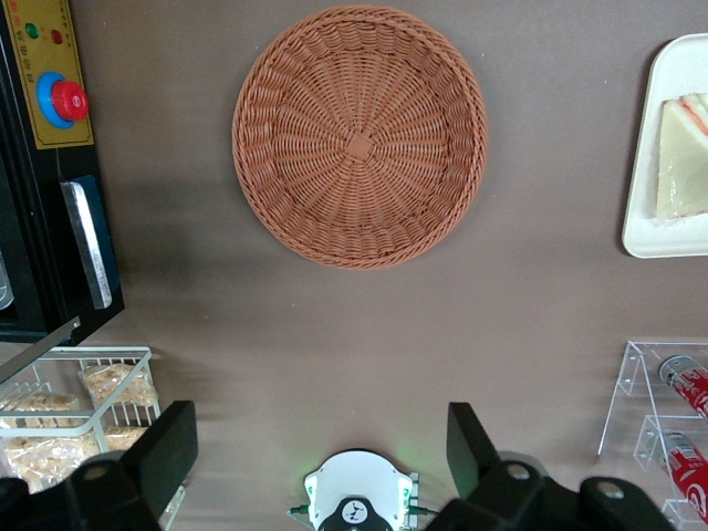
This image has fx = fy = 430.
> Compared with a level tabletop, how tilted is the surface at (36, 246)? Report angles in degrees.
30
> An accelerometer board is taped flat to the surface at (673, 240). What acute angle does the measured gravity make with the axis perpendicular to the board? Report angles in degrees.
2
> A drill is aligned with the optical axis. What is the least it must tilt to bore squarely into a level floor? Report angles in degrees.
21
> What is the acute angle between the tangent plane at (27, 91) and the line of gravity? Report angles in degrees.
5
